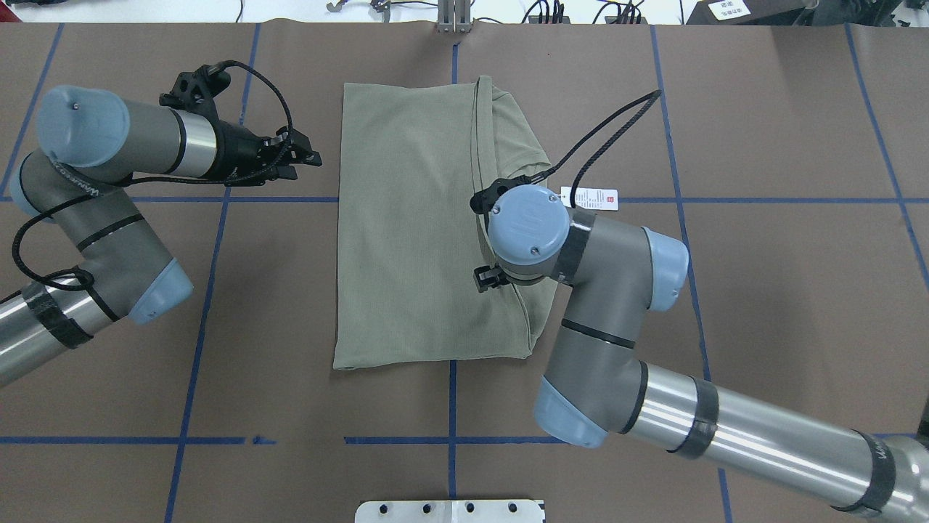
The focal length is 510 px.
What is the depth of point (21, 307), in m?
0.517
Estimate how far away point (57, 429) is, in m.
0.755
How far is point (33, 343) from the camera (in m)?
0.517
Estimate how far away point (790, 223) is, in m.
0.888
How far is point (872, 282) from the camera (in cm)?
85.5
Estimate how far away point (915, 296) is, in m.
0.850
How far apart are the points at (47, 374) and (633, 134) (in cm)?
105.4
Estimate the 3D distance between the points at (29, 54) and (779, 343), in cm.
147.0
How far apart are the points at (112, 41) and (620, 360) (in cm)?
114.6
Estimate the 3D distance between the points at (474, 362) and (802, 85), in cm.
83.6
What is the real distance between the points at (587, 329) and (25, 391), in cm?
84.1
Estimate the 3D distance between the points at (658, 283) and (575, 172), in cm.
48.6
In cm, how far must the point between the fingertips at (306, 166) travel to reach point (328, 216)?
12.8
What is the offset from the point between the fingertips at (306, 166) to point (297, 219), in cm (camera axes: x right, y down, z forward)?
-5.0, 7.1, 11.0
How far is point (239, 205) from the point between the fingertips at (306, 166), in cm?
19.8
